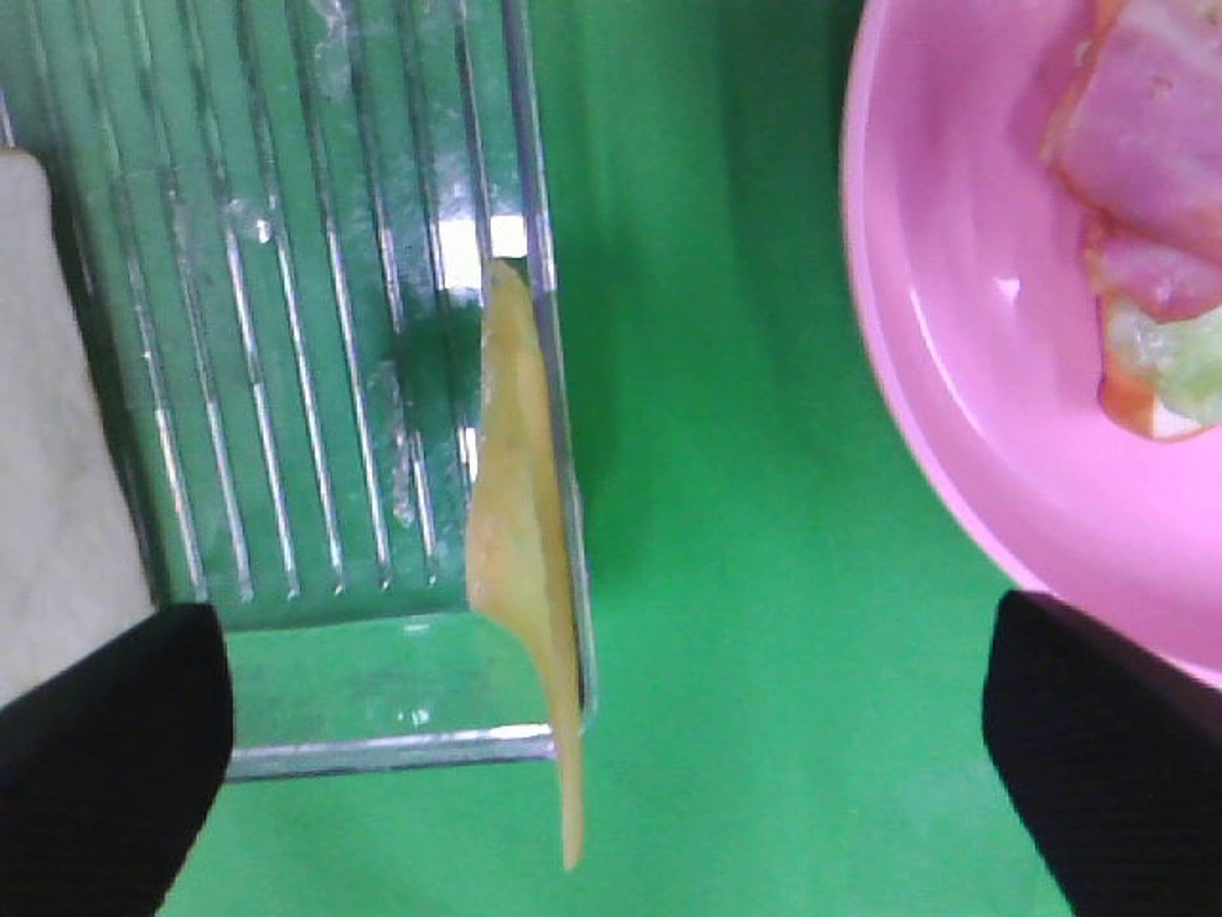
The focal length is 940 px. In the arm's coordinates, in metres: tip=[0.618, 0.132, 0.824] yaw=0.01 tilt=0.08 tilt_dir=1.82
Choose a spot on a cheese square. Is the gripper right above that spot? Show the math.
Cheese square: at (522, 514)
Where the gripper would land: (608, 440)
Offset right in the image ≈ -0.017 m
Offset up in the image ≈ -0.009 m
Image right, in the arm's axes = (cos(yaw), sin(yaw)) = (cos(0.01), sin(0.01)) = (1.000, 0.010)
Image up, in the arm's axes = (-sin(yaw), cos(yaw)) = (-0.010, 1.000)
Move = offset right × image right + offset up × image up = -0.017 × (1.000, 0.010) + (-0.009) × (-0.010, 1.000) = (-0.017, -0.009) m
Goal = tip + move = (0.618, 0.132) + (-0.017, -0.009) = (0.601, 0.123) m
Length of the move = √((-0.017)² + (-0.009)²) = 0.019 m
Lined up (within 0.02 m)? 0.019 < 0.02, so yes
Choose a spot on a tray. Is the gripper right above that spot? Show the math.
Tray: at (289, 381)
Where the gripper would land: (608, 440)
Offset right in the image ≈ -0.071 m
Offset up in the image ≈ 0.012 m
Image right, in the arm's axes = (cos(yaw), sin(yaw)) = (cos(0.01), sin(0.01)) = (1.000, 0.010)
Image up, in the arm's axes = (-sin(yaw), cos(yaw)) = (-0.010, 1.000)
Move = offset right × image right + offset up × image up = -0.071 × (1.000, 0.010) + 0.012 × (-0.010, 1.000) = (-0.071, 0.011) m
Goal = tip + move = (0.618, 0.132) + (-0.071, 0.011) = (0.547, 0.143) m
Length of the move = √((-0.071)² + 0.011²) = 0.072 m
Lined up (within 0.02 m)? 0.072 ≥ 0.02, so no
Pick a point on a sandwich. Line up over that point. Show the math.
Sandwich: at (1144, 251)
Where the gripper would land: (608, 440)
Offset right in the image ≈ 0.094 m
Offset up in the image ≈ 0.047 m
Image right, in the arm's axes = (cos(yaw), sin(yaw)) = (cos(0.01), sin(0.01)) = (1.000, 0.010)
Image up, in the arm's axes = (-sin(yaw), cos(yaw)) = (-0.010, 1.000)
Move = offset right × image right + offset up × image up = 0.094 × (1.000, 0.010) + 0.047 × (-0.010, 1.000) = (0.094, 0.048) m
Goal = tip + move = (0.618, 0.132) + (0.094, 0.048) = (0.712, 0.180) m
Length of the move = √(0.094² + 0.048²) = 0.106 m
Lined up before the move (within 0.02 m)? 0.106 ≥ 0.02, so no
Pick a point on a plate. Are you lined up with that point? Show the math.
Plate: at (957, 344)
Where the gripper would land: (608, 440)
Offset right in the image ≈ 0.071 m
Offset up in the image ≈ 0.025 m
Image right, in the arm's axes = (cos(yaw), sin(yaw)) = (cos(0.01), sin(0.01)) = (1.000, 0.010)
Image up, in the arm's axes = (-sin(yaw), cos(yaw)) = (-0.010, 1.000)
Move = offset right × image right + offset up × image up = 0.071 × (1.000, 0.010) + 0.025 × (-0.010, 1.000) = (0.071, 0.026) m
Goal = tip + move = (0.618, 0.132) + (0.071, 0.026) = (0.689, 0.158) m
Length of the move = √(0.071² + 0.026²) = 0.076 m
Lined up (within 0.02 m)? 0.076 ≥ 0.02, so no
